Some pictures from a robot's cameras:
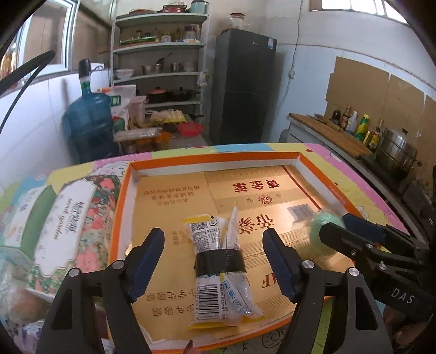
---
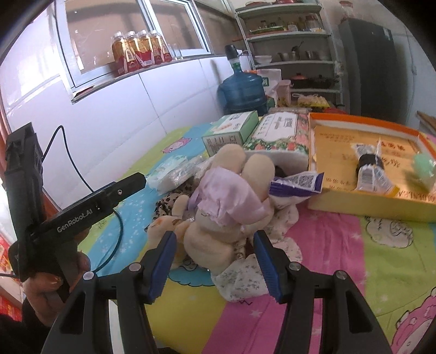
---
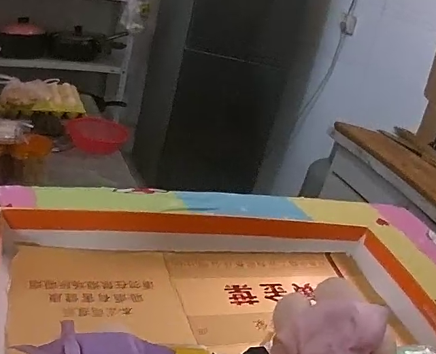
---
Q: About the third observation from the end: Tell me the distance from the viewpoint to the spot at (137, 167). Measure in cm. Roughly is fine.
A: 23 centimeters
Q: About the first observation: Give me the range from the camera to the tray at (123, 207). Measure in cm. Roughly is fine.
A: 17 centimeters
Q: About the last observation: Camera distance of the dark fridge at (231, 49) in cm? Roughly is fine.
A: 186 centimeters
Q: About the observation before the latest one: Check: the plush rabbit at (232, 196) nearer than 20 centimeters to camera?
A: yes
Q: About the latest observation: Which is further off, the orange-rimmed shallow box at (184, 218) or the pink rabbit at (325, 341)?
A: the orange-rimmed shallow box
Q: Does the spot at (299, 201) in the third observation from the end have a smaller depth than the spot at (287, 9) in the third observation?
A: yes
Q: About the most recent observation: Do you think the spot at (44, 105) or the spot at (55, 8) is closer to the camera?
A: the spot at (44, 105)
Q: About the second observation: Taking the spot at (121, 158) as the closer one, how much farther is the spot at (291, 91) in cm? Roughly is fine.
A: 110 centimeters
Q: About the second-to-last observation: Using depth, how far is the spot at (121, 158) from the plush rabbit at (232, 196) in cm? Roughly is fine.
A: 45 centimeters
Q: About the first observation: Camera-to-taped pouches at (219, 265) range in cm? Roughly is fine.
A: 12 centimeters
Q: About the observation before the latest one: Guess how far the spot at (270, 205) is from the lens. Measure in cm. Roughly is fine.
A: 11 centimeters
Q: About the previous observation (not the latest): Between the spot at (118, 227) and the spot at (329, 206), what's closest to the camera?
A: the spot at (329, 206)
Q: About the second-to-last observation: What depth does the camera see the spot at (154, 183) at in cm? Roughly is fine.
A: 27 centimeters
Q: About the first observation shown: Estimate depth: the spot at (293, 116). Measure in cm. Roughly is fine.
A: 97 centimeters
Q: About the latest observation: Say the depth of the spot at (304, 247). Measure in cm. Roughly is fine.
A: 34 centimeters
